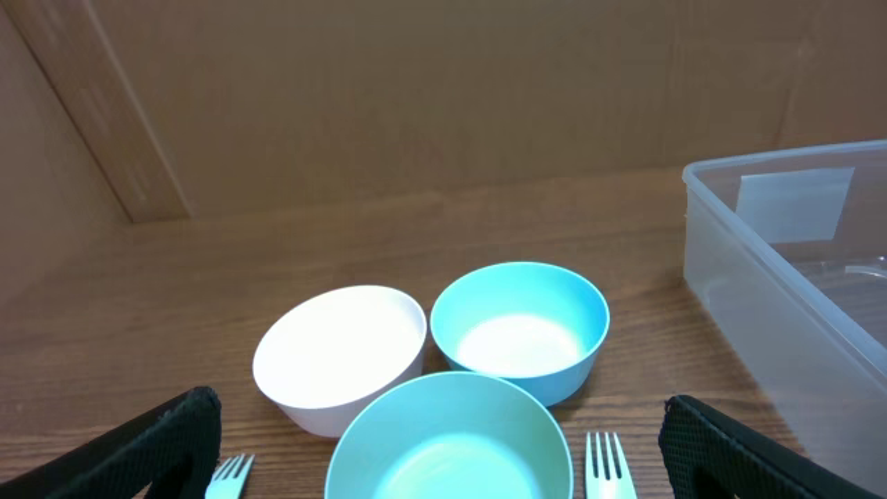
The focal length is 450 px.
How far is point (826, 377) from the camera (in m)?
0.226
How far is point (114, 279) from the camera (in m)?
0.534
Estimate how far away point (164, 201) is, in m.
0.642
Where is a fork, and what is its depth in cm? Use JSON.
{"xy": [229, 477], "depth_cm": 27.1}
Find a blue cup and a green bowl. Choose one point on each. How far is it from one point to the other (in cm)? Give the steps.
Blue cup: pixel (521, 312), depth ≈ 37.0 cm
Green bowl: pixel (458, 437), depth ≈ 27.3 cm
Gap in the image plane ≈ 8.3 cm
Depth gap = 37.0 − 27.3 = 9.7 cm
Total distance = √(gap in the image plane² + depth gap²) = √(8.3² + 9.7²) = 12.8 cm
